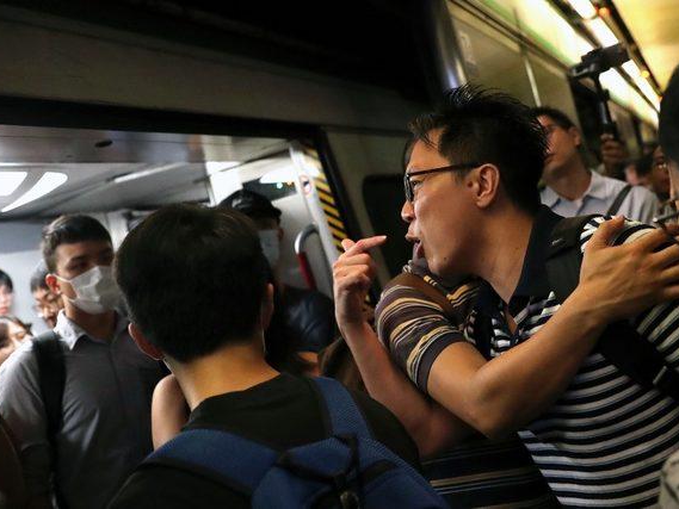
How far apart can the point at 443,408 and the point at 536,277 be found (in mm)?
395

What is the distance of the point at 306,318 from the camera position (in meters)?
3.28

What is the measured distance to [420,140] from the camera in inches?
64.8

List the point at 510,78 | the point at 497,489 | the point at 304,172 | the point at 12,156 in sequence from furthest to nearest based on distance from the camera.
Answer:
the point at 510,78 > the point at 304,172 > the point at 12,156 > the point at 497,489

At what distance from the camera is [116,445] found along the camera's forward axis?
248 cm

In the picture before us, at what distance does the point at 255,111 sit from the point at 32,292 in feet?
7.31

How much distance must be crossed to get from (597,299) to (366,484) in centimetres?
52

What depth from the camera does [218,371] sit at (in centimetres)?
115

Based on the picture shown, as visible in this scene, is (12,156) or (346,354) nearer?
(346,354)

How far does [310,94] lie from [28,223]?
263 cm

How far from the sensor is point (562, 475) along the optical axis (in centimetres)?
137

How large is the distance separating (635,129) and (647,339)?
467 inches

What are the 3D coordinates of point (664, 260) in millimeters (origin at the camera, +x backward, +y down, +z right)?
(-1182, 11, 589)

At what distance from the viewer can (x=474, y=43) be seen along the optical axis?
165 inches

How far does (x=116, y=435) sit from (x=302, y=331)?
1.06 m

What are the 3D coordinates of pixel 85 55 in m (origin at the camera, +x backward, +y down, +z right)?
(-2.60, -0.79, -1.00)

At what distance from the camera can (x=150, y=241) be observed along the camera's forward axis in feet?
3.80

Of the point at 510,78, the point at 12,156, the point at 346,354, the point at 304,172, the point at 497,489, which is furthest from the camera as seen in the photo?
the point at 510,78

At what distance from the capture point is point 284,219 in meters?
4.37

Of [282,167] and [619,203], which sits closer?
[619,203]

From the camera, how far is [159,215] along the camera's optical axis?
3.98ft

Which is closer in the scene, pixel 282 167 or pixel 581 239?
pixel 581 239

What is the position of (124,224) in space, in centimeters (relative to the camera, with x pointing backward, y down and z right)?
(-571, -26, -187)
